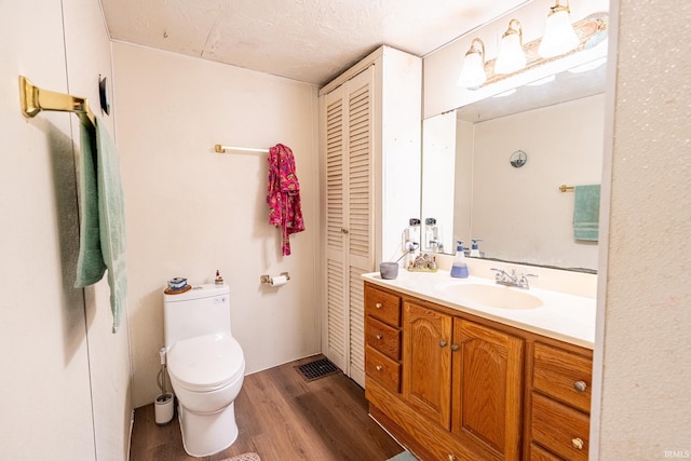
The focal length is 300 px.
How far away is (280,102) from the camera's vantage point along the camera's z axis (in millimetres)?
2340

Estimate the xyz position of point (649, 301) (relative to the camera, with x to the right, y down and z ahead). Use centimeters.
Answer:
(45, 11, 44)

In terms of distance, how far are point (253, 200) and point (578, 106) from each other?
79.3 inches

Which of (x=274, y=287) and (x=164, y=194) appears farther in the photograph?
(x=274, y=287)

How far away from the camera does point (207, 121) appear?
207 centimetres

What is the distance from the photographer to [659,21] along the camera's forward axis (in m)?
0.42

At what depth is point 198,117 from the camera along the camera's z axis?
2.04 metres

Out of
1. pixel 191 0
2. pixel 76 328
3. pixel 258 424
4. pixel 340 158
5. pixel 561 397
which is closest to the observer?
pixel 76 328

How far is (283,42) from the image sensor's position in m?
1.84

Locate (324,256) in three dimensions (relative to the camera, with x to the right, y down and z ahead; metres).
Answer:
(-0.18, 0.22, 2.55)

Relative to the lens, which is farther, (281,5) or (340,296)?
(340,296)

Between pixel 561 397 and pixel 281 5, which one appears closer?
pixel 561 397

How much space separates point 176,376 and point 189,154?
1.38 m

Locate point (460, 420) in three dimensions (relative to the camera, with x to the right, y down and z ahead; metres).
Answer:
(0.49, 0.81, 1.27)

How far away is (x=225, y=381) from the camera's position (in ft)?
4.85

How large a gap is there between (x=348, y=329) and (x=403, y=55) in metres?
1.95

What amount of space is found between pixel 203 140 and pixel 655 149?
88.0 inches

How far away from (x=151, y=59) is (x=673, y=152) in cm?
245

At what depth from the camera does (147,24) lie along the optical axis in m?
1.65

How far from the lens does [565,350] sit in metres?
0.93

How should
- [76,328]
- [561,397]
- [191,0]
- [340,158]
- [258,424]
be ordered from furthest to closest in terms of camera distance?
[340,158] > [258,424] > [191,0] > [561,397] > [76,328]

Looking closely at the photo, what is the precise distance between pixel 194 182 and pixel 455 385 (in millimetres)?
1974

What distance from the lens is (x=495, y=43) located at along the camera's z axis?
162 centimetres
